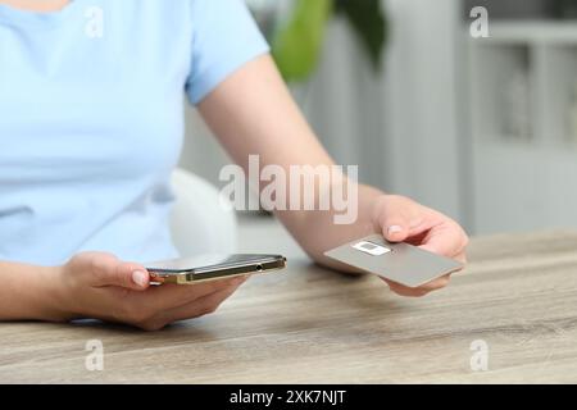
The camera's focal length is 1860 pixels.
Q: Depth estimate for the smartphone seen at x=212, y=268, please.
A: around 1.23 meters
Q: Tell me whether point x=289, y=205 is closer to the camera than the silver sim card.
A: no
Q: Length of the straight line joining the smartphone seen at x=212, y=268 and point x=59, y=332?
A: around 0.13 meters
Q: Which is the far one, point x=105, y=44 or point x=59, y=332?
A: point x=105, y=44
